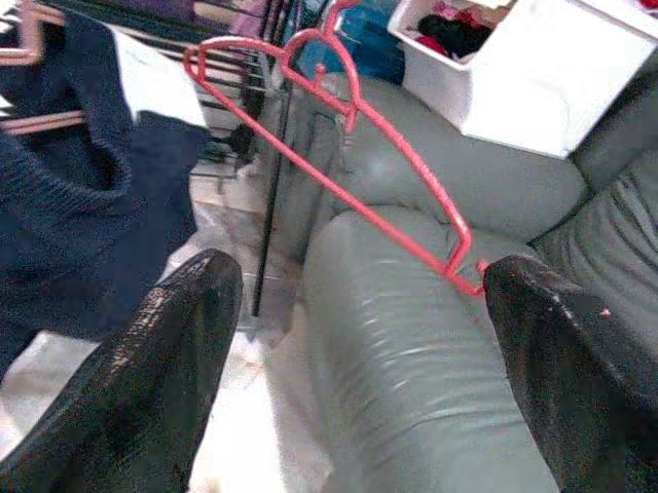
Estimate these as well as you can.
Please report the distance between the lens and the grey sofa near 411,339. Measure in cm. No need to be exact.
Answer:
58
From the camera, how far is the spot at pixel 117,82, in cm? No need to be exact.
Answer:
27
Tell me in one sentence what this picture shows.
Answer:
It shows a gripper's view of an empty red hanger in front of a grey-green sofa, with hanging dark clothes to the left and a white bin at the upper right.
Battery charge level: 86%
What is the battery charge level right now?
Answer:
86%
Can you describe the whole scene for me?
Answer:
A red hanger with nothing on it is in front of a grey-green sofa, with two dark gripper fingers at the lower left and right. A white bin with fabric items inside rests on the sofa at the upper right. Dark clothing hangs on the left, near a dark metal rack.
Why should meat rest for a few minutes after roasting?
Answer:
Resting helps the meat keep more of its juices when it's cut.
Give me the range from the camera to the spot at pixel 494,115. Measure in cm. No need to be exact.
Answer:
77
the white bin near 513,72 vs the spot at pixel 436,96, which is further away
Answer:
spot at pixel 436,96
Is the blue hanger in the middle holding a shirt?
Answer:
No, the hanger in the middle is red, and it's empty.
